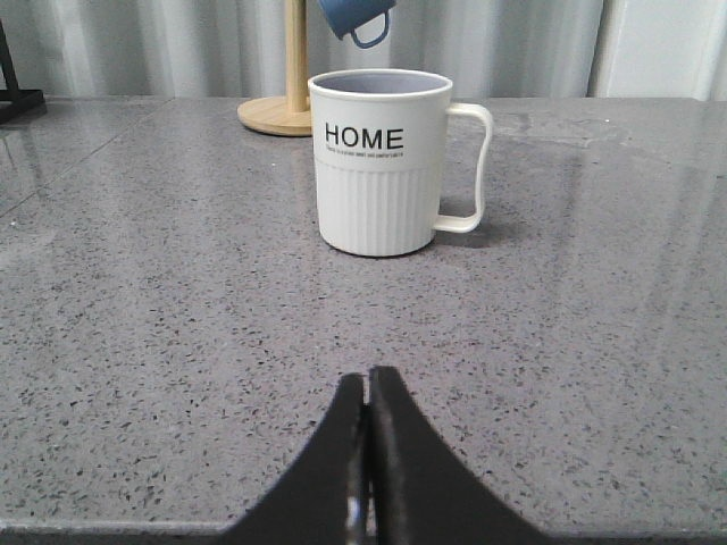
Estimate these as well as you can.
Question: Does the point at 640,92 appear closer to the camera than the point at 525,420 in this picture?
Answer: no

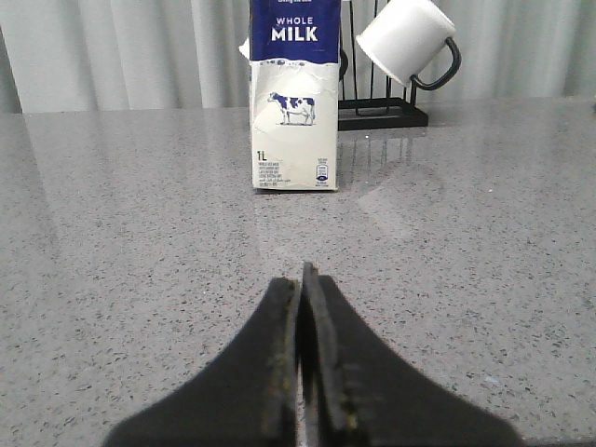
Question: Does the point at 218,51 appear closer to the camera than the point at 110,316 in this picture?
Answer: no

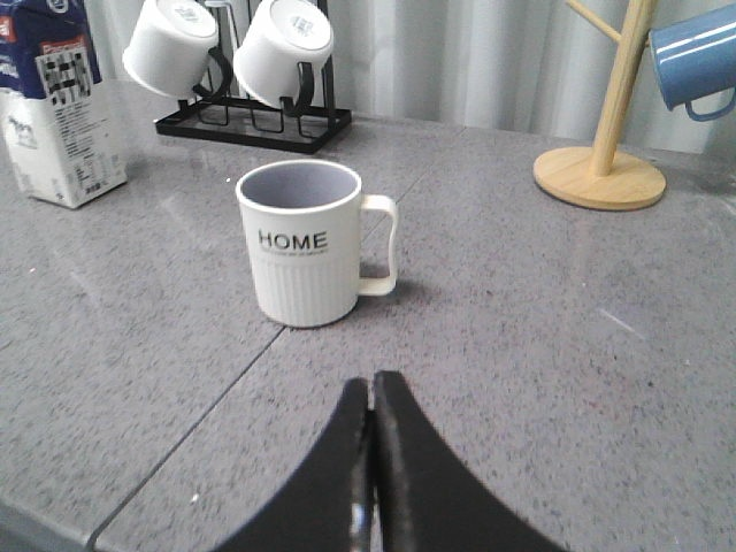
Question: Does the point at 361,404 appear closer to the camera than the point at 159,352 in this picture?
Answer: yes

